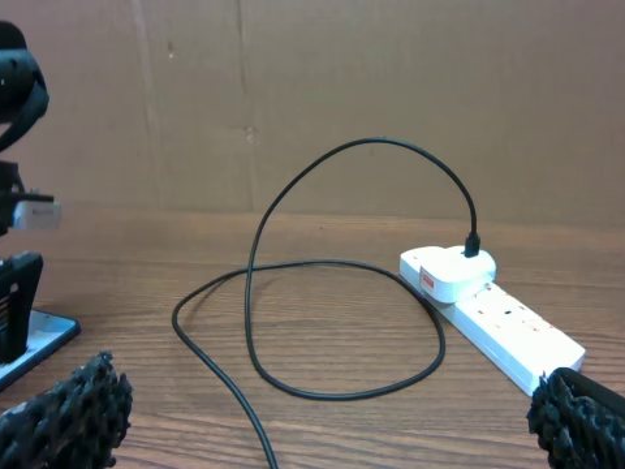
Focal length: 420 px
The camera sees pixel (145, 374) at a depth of 35.3cm.
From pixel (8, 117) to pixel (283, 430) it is 28.5cm.
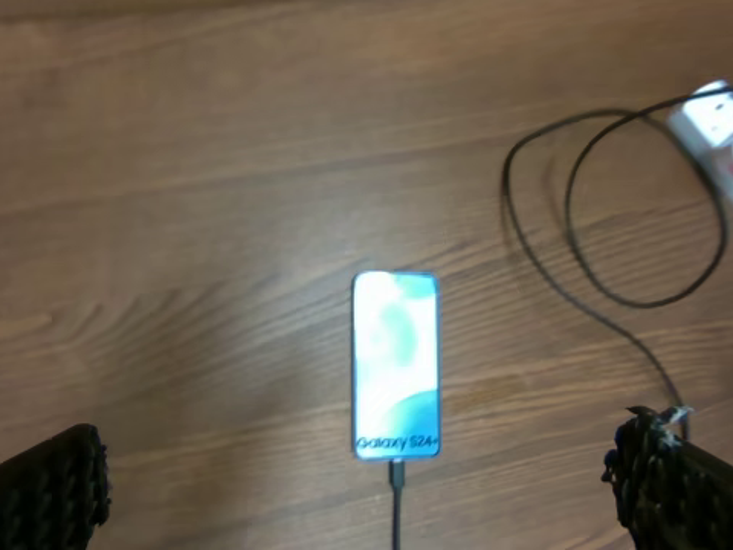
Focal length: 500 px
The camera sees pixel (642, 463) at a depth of 9.0cm.
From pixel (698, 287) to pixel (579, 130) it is 20.1cm.
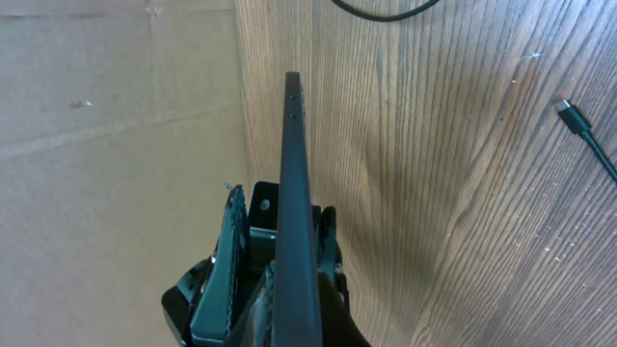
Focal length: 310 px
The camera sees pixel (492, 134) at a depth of 28.0cm.
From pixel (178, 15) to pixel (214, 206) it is 32.2cm.
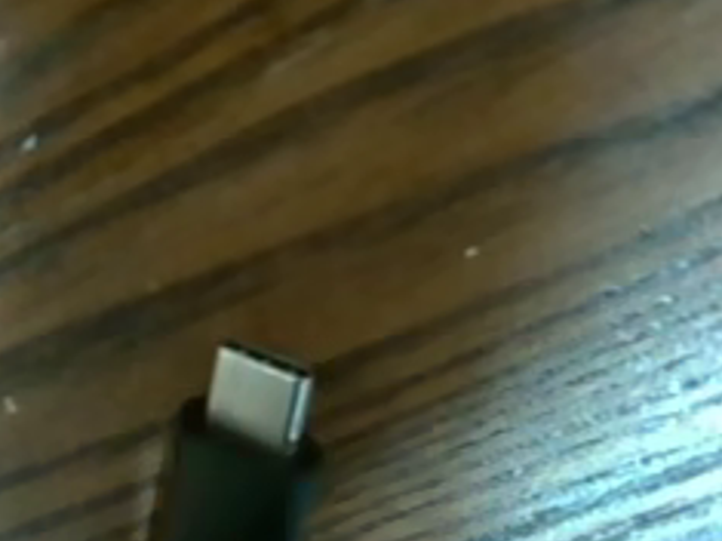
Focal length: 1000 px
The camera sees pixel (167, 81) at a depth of 7.4cm.
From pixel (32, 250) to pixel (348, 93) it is 2.9cm.
